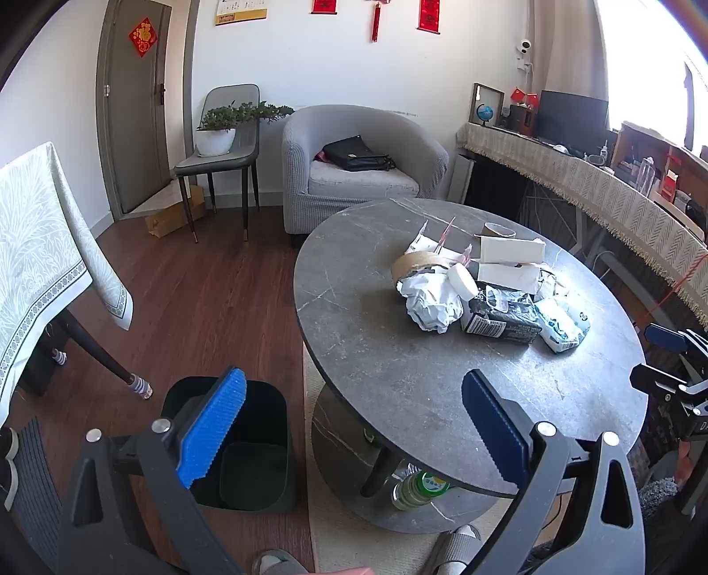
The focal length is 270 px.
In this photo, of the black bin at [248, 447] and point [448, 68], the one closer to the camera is the black bin at [248, 447].
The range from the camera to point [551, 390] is 7 inches.
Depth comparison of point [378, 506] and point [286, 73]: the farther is point [286, 73].
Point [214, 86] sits 44 inches from the camera.
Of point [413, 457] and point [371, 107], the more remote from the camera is point [371, 107].
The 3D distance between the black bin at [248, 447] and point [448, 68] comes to 81 inches.
